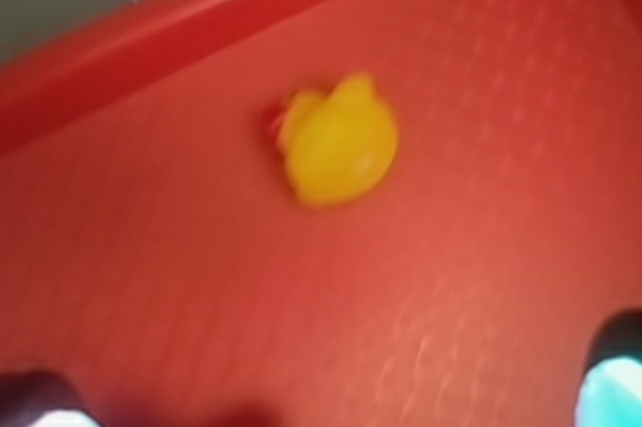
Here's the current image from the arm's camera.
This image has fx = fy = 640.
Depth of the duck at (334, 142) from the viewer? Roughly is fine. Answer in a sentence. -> In camera coordinates, the duck at (334, 142) has a depth of 15 cm.
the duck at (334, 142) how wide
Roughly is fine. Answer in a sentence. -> To fit around the duck at (334, 142), the fingers should spread 3 cm.
